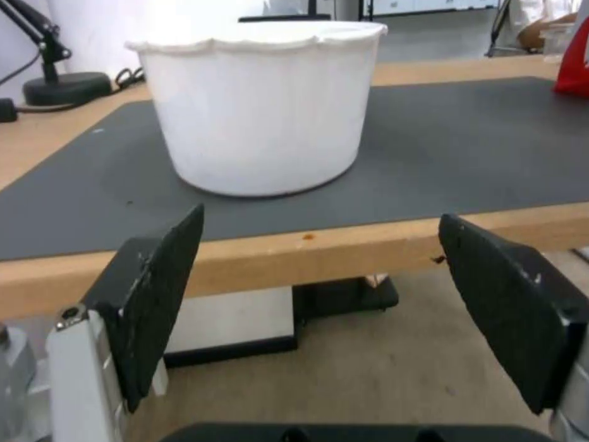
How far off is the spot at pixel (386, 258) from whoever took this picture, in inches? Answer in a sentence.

From where the picture was taken, the spot at pixel (386, 258) is about 9 inches away.

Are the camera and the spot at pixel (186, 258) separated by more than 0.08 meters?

Yes

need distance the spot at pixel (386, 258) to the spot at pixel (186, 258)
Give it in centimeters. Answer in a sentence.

The direct distance between the spot at pixel (386, 258) and the spot at pixel (186, 258) works out to 16 centimeters.

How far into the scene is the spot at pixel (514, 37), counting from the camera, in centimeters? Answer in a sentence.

The spot at pixel (514, 37) lies at roughly 191 centimeters from the camera.

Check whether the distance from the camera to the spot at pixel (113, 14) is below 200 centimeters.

Yes

